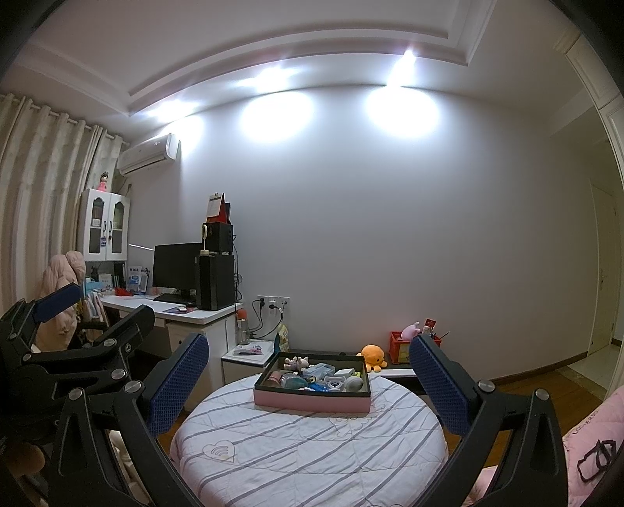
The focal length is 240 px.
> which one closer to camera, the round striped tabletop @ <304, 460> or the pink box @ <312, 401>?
round striped tabletop
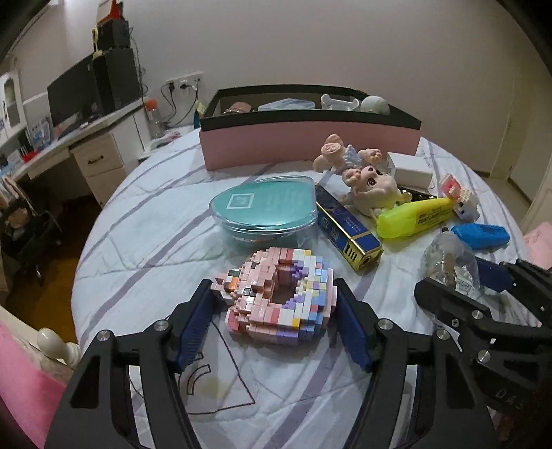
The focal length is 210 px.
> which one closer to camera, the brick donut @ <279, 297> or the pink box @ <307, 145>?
brick donut
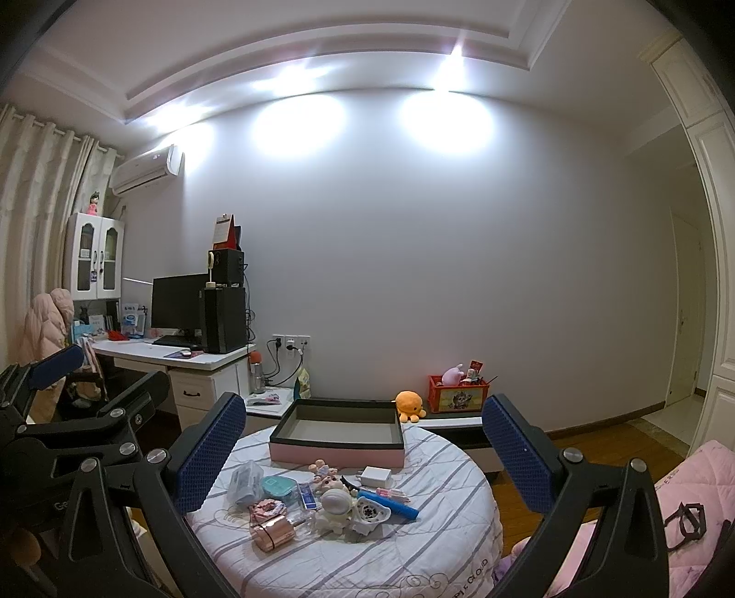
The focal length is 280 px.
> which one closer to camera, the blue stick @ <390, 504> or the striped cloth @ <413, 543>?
striped cloth
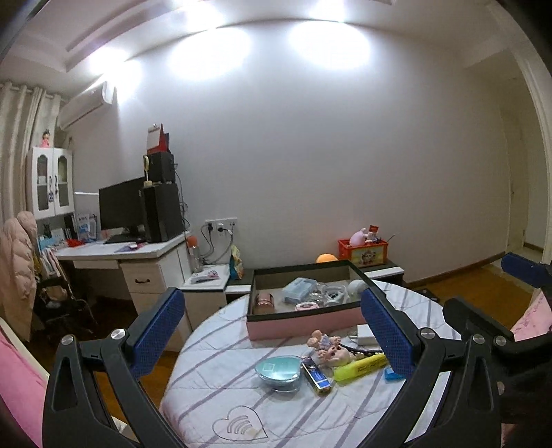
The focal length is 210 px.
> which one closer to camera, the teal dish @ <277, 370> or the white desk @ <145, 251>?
teal dish
